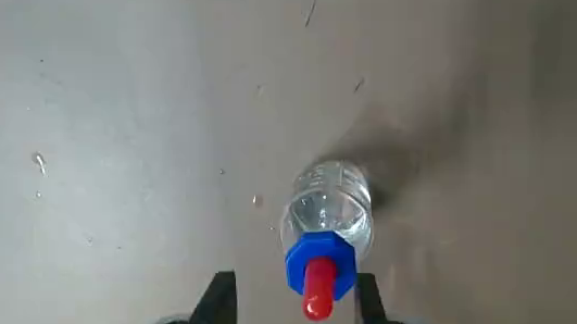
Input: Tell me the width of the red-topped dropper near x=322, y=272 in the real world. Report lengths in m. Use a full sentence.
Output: The true width of the red-topped dropper near x=322, y=272 is 0.012 m.
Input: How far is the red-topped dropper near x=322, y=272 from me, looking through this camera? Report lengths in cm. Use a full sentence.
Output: The camera is separated from the red-topped dropper near x=322, y=272 by 19.2 cm.
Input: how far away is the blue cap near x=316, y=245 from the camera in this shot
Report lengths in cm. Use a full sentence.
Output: Looking through the camera, the blue cap near x=316, y=245 is about 20.3 cm away.
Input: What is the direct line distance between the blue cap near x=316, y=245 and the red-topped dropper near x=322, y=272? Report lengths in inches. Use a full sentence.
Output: The vector from the blue cap near x=316, y=245 to the red-topped dropper near x=322, y=272 has a length of 0.6 in.
